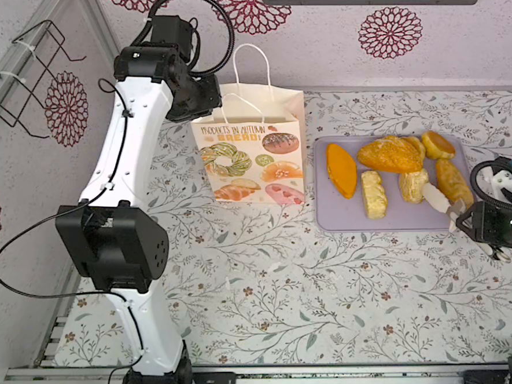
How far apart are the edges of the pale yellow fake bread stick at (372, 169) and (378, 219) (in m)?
0.112
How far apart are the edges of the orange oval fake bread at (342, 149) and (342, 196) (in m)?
0.110
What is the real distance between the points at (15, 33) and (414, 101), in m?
0.940
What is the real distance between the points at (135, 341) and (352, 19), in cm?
84.9
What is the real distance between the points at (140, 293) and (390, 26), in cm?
87.0
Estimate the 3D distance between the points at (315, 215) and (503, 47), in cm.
69.2
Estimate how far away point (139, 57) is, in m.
0.583
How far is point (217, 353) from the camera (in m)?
0.807
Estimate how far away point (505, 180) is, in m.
0.727
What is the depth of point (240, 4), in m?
1.072
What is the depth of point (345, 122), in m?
1.167
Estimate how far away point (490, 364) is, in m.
0.789
